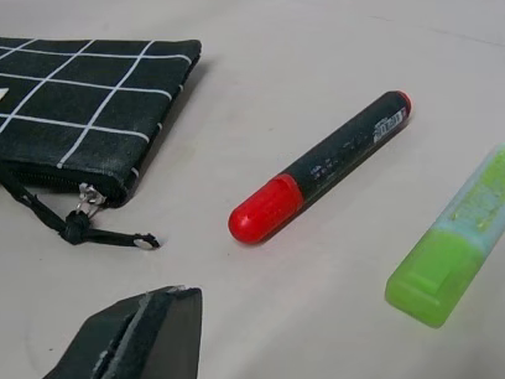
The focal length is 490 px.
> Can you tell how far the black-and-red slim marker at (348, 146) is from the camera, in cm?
21.9
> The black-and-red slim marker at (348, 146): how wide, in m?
0.018
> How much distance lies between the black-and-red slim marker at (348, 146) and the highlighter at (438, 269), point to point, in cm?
7.5
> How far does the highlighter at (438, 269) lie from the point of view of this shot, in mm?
174
